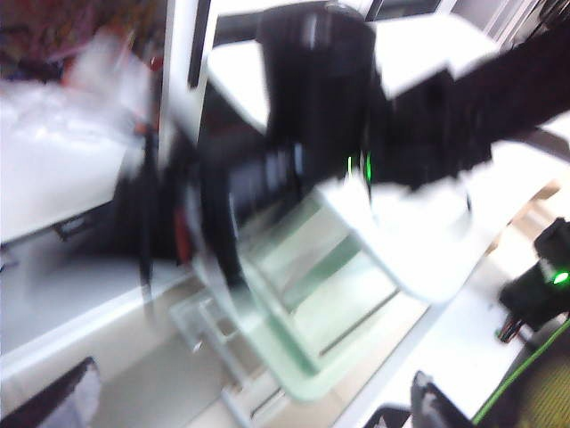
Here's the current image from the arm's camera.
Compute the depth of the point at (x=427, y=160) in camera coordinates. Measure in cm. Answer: 25.5 centimetres
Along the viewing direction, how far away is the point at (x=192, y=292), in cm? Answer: 120.5 centimetres
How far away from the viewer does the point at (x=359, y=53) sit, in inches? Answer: 8.3 inches
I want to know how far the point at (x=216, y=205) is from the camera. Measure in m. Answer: 0.235 metres
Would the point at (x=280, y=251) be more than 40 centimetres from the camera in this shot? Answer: yes
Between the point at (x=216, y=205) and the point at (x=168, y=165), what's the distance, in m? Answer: 0.047 metres
